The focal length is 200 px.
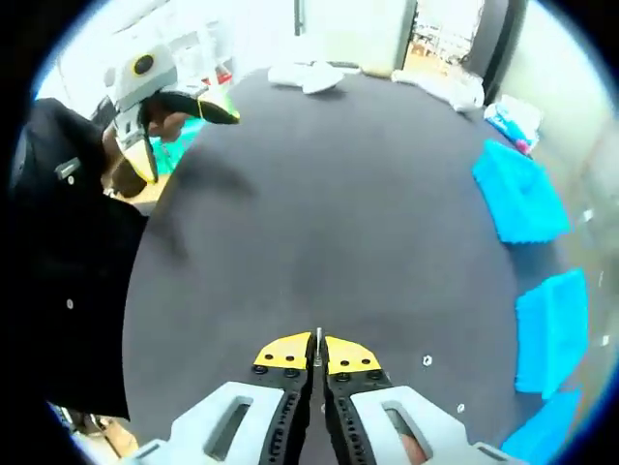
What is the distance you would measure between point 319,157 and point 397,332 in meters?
0.181

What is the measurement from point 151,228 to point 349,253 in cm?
20.9

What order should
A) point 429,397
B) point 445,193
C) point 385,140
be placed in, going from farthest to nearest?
point 385,140
point 445,193
point 429,397

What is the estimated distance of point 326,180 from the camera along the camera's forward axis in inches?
7.53

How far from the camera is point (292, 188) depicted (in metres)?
0.187

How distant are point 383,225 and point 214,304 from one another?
15.5 cm

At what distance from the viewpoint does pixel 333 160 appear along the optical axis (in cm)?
20.4

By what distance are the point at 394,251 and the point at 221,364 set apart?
0.164 metres

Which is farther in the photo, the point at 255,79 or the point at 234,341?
the point at 255,79

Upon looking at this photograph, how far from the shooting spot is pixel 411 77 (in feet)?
1.036

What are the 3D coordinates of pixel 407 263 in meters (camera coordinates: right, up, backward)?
(0.072, -0.020, -0.157)

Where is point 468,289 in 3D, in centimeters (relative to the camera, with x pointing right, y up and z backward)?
(13.4, -4.5, -14.6)

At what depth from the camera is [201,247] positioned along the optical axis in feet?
0.525

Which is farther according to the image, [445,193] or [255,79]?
[255,79]

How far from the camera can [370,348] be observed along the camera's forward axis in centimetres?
12.9

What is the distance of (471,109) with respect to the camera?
27.7cm

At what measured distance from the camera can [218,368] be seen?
11.8cm

